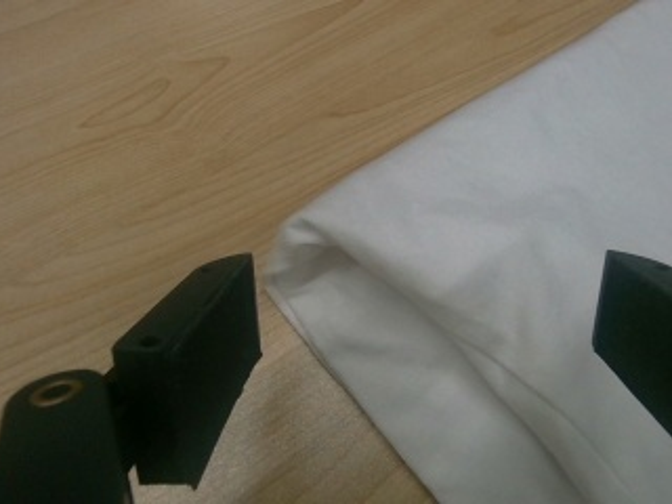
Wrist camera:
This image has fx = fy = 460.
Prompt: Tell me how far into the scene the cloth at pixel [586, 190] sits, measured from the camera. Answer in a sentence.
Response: In camera coordinates, the cloth at pixel [586, 190] has a depth of 0.158 metres.

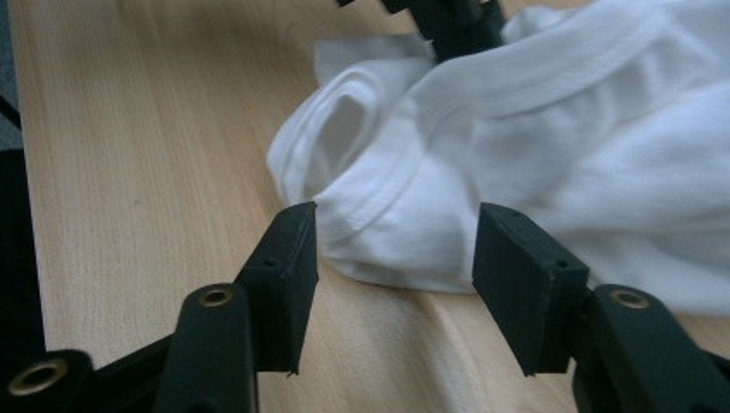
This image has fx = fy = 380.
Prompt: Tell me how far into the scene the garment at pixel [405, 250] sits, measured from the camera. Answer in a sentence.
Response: In camera coordinates, the garment at pixel [405, 250] has a depth of 0.110 metres.

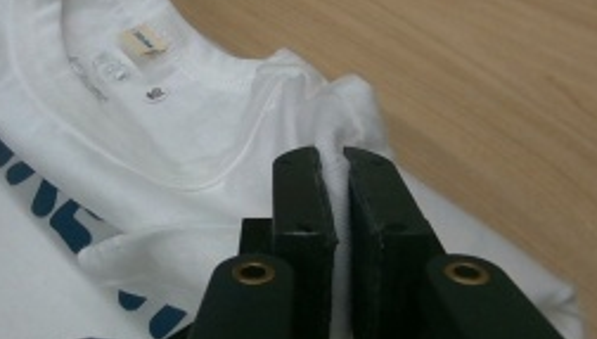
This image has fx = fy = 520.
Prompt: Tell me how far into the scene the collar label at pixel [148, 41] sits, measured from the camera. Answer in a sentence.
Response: In camera coordinates, the collar label at pixel [148, 41] has a depth of 0.187 metres.

